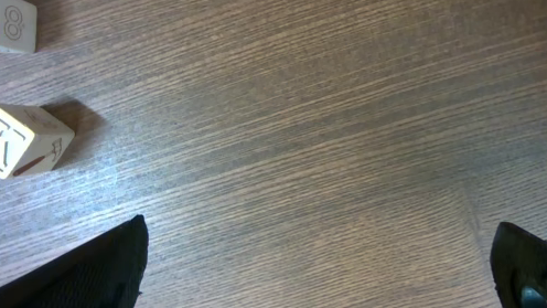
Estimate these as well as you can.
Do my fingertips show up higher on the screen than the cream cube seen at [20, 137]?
No.
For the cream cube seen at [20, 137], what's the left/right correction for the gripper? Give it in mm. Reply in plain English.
I'd say 157 millimeters left.
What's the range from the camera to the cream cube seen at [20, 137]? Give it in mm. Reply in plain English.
I'd estimate 185 millimeters.
